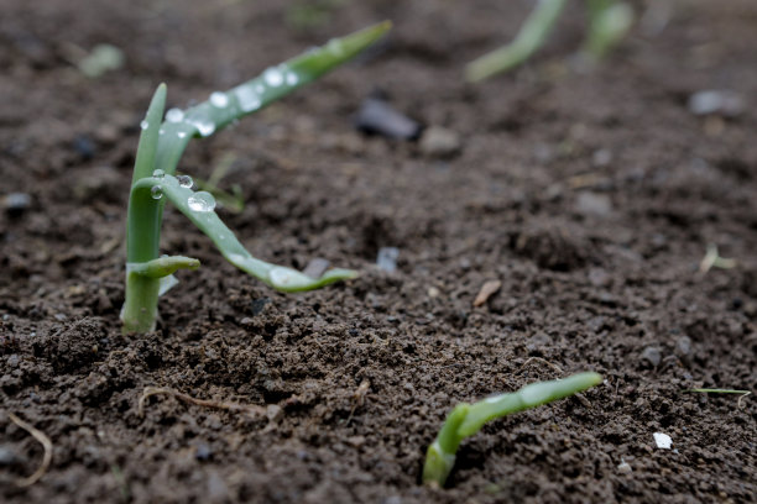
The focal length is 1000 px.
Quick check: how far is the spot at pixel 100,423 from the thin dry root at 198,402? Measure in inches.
~1.0 in.
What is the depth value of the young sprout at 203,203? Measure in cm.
~26.6 cm.
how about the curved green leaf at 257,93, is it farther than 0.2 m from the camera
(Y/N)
Y.
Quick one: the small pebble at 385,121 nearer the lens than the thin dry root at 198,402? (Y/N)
N.
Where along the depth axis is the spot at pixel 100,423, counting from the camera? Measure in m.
~0.269 m.
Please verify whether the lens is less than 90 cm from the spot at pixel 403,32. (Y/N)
Y.
